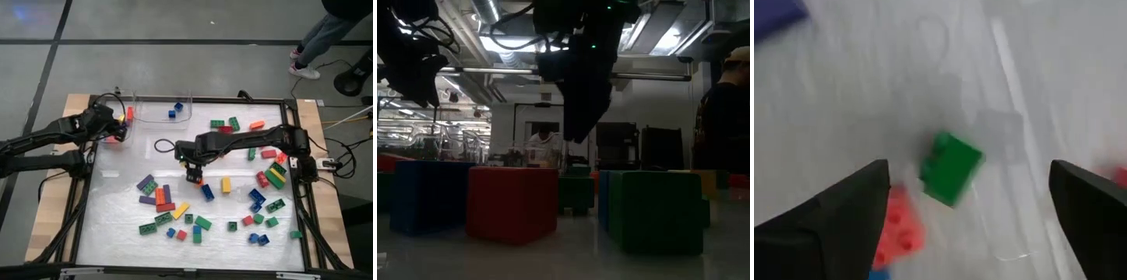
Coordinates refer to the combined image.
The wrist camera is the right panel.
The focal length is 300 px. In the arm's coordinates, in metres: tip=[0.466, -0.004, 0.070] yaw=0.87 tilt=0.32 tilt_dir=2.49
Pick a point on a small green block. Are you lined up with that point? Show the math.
Small green block: at (950, 168)
Where the gripper would land: (964, 157)
Gap right in the picture ≈ -0.007 m
Gap up in the picture ≈ -0.006 m
Picture right, in the arm's axes = (cos(yaw), sin(yaw)) = (cos(0.87), sin(0.87)) = (0.645, 0.764)
Picture up, in the arm's axes = (-sin(yaw), cos(yaw)) = (-0.764, 0.645)
Move = gap right * picture right + gap up * picture up = -0.007 * (0.645, 0.764) + (-0.006) * (-0.764, 0.645) = (0.000, -0.009) m
New position = tip + move = (0.466, -0.004) + (0.000, -0.009) = (0.466, -0.013) m
Length of the move = sqrt(0.000^2 + (-0.009)^2) = 0.009 m
Lined up (within 0.02 m)? 0.009 < 0.02, so yes
